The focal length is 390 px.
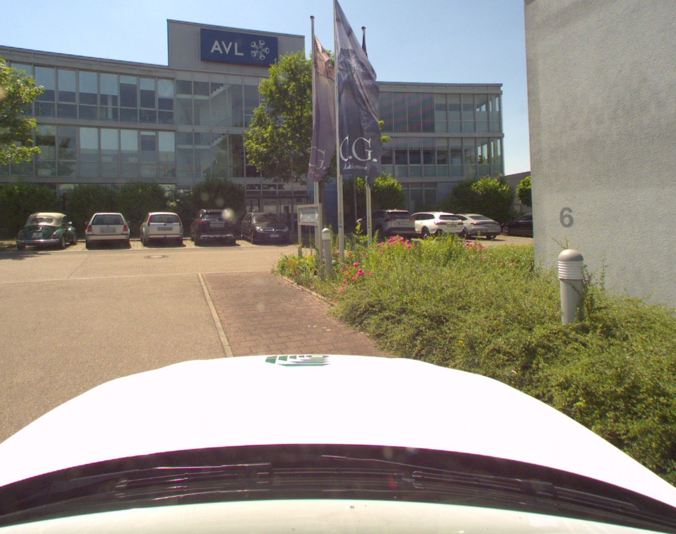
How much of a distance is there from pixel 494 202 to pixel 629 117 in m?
22.8

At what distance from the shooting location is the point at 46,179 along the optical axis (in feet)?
69.5

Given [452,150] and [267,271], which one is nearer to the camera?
[267,271]

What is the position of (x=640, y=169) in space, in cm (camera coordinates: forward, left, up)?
(697, -496, 165)

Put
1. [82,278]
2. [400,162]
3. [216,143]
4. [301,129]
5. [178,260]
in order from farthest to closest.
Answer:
[400,162] → [216,143] → [301,129] → [178,260] → [82,278]

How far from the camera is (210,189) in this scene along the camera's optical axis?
889 inches

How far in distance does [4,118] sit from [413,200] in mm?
26821

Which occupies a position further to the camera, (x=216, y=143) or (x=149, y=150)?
(x=149, y=150)

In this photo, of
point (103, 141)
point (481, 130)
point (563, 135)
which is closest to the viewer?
point (563, 135)

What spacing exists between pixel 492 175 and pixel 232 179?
2126cm

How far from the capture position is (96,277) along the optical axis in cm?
904

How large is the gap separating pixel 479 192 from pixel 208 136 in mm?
20218

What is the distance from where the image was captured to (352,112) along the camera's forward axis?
7857 millimetres

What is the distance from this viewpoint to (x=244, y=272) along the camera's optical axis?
10263mm

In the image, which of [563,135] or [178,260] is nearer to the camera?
[563,135]

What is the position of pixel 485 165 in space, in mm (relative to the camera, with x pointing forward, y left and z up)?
(33173, -11998, 8383)

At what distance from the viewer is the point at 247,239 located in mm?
20934

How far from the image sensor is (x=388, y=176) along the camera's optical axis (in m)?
26.6

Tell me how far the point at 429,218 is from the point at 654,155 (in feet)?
49.1

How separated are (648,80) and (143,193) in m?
21.4

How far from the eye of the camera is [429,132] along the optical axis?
3164 cm

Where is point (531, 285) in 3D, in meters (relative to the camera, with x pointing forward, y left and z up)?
(4.21, -1.88, -0.15)

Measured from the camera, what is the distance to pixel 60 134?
2242 cm
